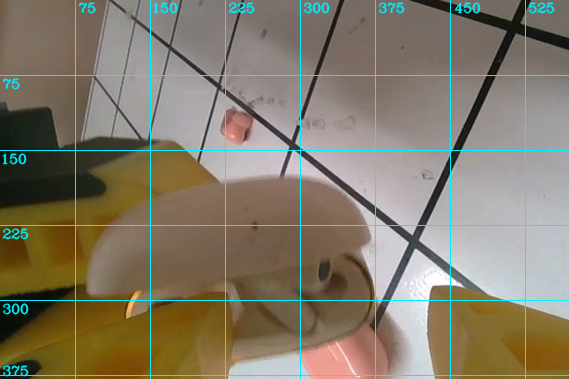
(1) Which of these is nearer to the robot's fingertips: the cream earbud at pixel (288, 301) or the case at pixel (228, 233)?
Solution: the cream earbud
